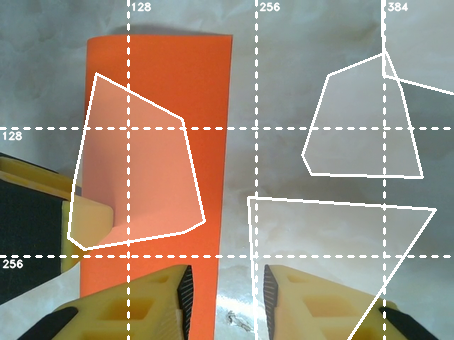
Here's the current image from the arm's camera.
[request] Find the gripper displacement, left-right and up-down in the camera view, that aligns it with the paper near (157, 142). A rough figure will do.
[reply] 0.04 m left and 0.02 m up.
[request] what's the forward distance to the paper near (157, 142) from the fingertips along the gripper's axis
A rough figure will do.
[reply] 0.08 m.
